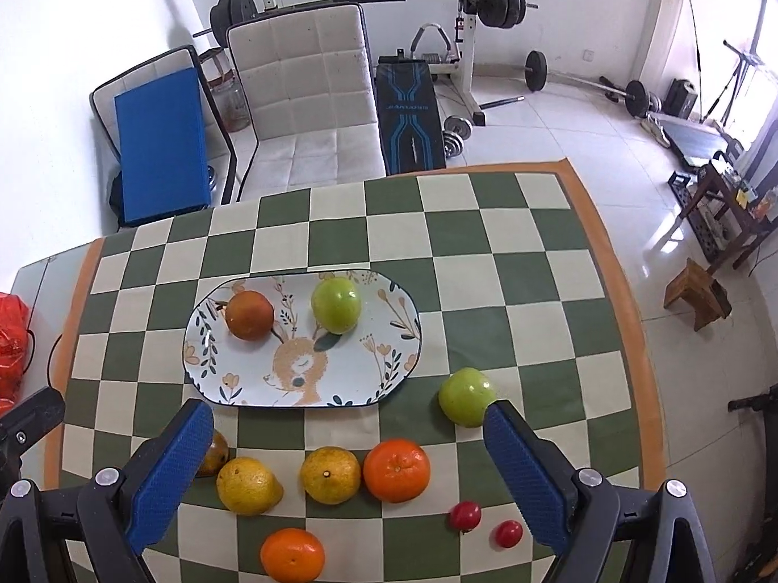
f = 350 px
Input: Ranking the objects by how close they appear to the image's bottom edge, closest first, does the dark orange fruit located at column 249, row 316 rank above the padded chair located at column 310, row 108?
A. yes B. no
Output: A.
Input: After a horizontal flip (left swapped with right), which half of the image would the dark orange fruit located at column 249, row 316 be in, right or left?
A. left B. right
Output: B.
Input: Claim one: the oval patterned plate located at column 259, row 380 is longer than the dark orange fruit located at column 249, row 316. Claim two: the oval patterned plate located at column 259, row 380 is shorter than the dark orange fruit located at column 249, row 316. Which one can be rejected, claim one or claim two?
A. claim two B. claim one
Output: A.
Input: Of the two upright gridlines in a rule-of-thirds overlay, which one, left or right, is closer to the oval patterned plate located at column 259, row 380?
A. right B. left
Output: B.
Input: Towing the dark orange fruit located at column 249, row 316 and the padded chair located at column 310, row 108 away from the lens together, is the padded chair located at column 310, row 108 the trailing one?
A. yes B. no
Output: B.
